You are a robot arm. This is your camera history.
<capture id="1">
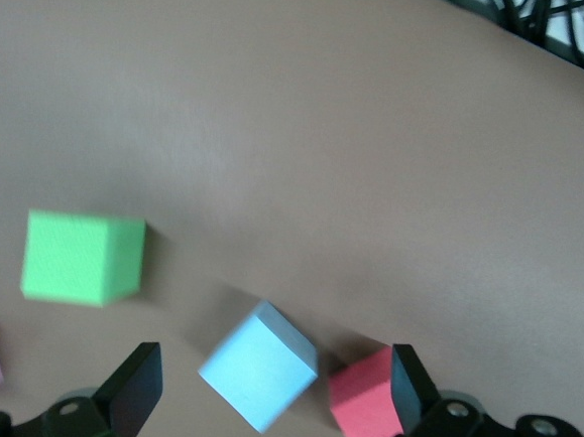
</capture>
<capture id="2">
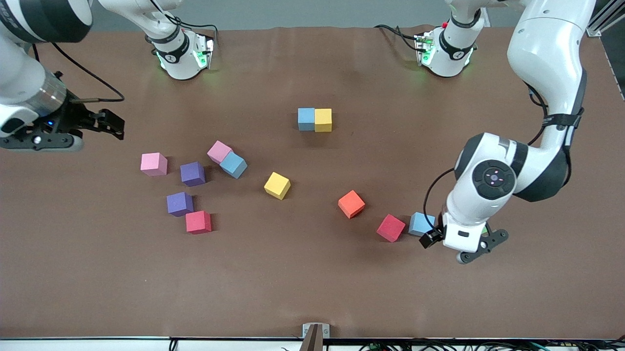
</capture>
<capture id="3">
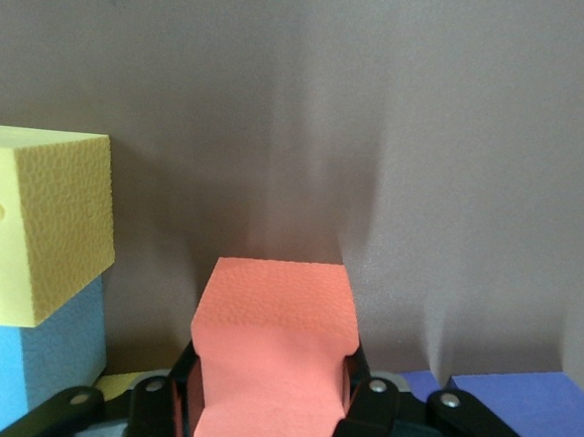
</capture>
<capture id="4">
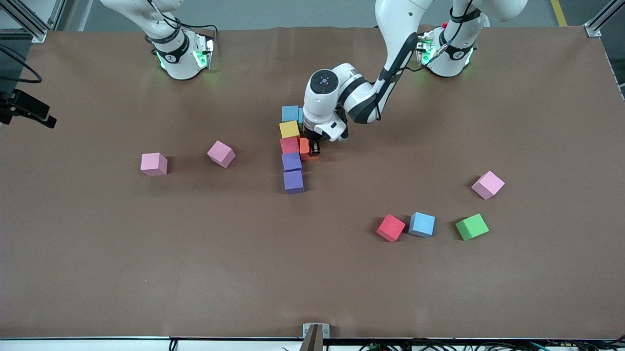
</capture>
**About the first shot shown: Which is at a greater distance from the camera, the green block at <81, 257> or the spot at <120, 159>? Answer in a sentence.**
The spot at <120, 159>, it's more distant.

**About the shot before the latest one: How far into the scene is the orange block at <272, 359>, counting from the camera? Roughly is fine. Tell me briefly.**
Depth: 130 mm.

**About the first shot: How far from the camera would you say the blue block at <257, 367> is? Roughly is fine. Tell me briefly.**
Around 279 mm.

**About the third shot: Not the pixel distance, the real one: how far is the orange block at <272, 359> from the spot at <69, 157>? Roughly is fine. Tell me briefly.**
About 102 mm, straight-line.

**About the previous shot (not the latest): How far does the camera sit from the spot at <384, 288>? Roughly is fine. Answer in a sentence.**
The camera is 187 mm from the spot at <384, 288>.

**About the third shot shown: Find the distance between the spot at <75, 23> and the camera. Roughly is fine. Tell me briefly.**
Looks like 158 mm.

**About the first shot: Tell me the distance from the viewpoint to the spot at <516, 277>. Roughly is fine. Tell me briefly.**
Approximately 325 mm.

